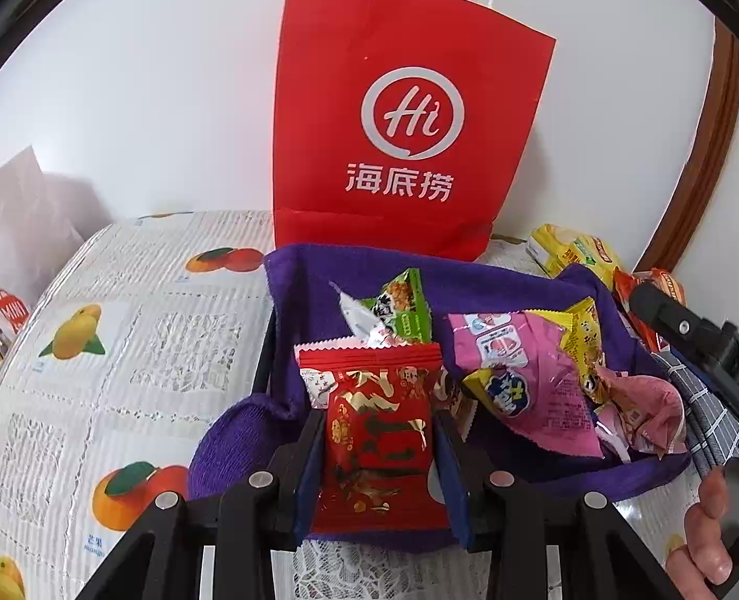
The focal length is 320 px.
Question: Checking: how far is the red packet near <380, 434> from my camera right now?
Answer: I'd say 9.6 cm.

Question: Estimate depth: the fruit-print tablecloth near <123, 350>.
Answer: Estimated at 19.6 cm.

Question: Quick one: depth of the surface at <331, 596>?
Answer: Somewhere near 10.4 cm.

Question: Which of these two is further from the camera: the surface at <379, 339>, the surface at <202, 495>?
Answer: The surface at <379, 339> is farther.

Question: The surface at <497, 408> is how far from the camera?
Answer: Approximately 15.7 cm.

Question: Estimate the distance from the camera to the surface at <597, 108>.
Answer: 31.4 cm from the camera.

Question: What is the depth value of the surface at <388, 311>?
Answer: 20.1 cm, roughly.

